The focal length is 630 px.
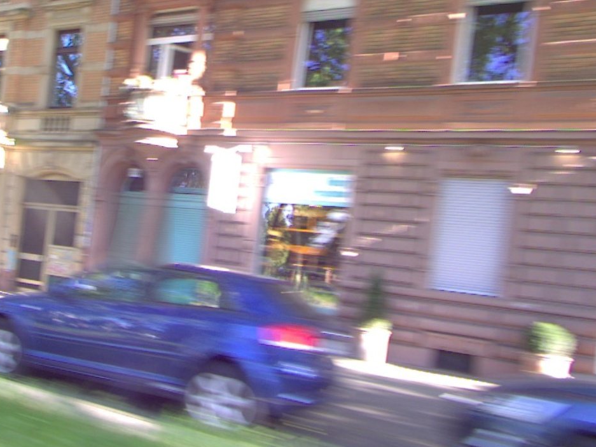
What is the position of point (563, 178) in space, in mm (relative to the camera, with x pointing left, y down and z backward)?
(-4543, -709, -12233)

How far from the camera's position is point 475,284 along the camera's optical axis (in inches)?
500

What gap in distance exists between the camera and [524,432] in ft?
14.3

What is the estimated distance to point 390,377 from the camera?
1077cm

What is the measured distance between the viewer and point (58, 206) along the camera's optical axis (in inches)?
657

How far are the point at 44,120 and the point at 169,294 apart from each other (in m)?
13.3

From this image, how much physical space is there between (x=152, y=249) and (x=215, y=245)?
1787 millimetres

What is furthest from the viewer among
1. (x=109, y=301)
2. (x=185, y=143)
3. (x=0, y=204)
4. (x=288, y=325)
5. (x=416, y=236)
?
(x=0, y=204)

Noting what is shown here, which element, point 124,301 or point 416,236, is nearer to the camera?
point 124,301

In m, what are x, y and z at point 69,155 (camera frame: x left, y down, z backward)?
(6.17, -1.81, -16.38)

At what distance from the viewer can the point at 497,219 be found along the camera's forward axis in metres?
12.7

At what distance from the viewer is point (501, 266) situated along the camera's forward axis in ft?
41.3

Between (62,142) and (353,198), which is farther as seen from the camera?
(62,142)

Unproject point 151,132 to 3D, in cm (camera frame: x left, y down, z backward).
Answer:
(341, -206, -1449)

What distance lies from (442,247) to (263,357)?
8458 mm

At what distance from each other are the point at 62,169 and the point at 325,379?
518 inches

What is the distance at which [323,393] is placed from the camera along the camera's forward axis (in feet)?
17.5

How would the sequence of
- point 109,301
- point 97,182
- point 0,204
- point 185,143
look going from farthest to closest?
point 0,204 → point 97,182 → point 185,143 → point 109,301

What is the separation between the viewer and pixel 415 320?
1279 cm

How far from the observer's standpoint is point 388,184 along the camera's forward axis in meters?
13.3

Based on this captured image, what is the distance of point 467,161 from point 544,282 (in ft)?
8.31

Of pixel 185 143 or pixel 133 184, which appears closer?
pixel 185 143

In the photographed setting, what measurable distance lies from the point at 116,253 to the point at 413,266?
7.77 m
